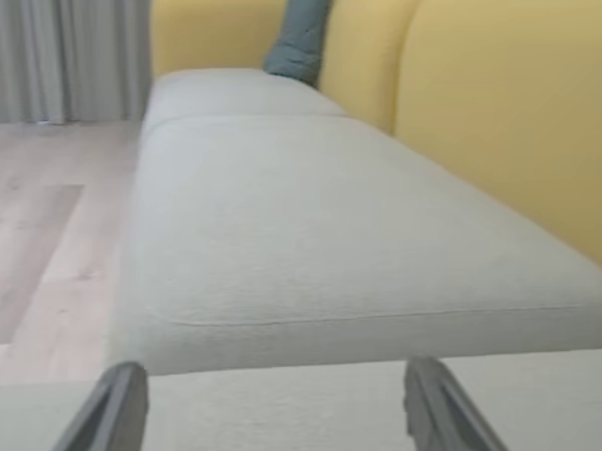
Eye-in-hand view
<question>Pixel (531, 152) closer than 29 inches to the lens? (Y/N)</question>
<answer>N</answer>
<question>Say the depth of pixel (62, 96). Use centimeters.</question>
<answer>359.7 centimeters</answer>
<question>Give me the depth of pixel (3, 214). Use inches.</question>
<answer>80.3 inches</answer>
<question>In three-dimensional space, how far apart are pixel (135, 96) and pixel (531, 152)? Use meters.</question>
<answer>3.045 meters</answer>
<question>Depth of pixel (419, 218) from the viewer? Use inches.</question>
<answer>33.2 inches</answer>
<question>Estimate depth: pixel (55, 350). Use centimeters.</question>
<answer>122.4 centimeters</answer>
